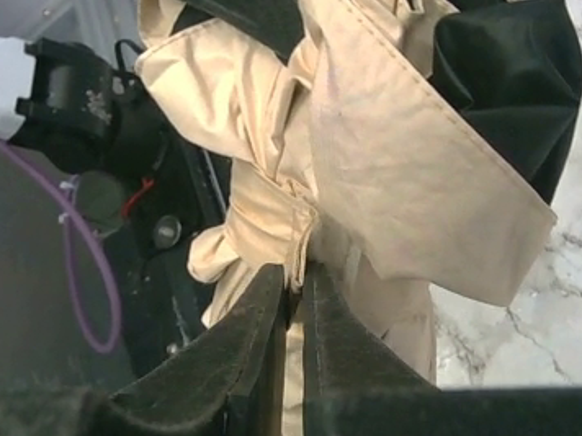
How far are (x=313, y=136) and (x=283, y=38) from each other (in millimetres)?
27

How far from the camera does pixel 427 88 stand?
117 mm

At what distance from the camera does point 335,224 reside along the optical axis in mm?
148

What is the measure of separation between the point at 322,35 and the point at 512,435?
10.3 cm

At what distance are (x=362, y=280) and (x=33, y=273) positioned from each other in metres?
0.570

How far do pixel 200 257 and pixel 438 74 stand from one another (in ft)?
0.307

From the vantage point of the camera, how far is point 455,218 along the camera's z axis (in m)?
0.134

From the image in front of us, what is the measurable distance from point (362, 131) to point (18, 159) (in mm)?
438

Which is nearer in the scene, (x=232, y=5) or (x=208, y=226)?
(x=232, y=5)

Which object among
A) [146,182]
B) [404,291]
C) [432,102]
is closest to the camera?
[432,102]

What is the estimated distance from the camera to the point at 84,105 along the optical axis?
492 millimetres

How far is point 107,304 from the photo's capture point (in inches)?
23.17

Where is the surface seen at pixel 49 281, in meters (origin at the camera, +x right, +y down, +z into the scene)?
(-0.235, 0.061, 0.639)

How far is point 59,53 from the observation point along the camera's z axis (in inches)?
19.14

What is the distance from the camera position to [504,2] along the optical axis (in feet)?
0.394

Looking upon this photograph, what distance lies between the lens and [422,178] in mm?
130

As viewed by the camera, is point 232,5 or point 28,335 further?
point 28,335

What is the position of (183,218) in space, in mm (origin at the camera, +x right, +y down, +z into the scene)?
(-91, -1, 558)

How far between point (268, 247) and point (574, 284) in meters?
0.277

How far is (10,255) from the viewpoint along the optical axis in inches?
26.88

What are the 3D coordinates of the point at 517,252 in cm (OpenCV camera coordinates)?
(5.1, 0.8, 14.2)

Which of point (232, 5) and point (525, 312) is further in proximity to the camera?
point (525, 312)

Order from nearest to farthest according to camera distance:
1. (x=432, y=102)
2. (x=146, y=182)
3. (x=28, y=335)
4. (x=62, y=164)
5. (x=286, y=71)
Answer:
(x=432, y=102) < (x=286, y=71) < (x=62, y=164) < (x=146, y=182) < (x=28, y=335)
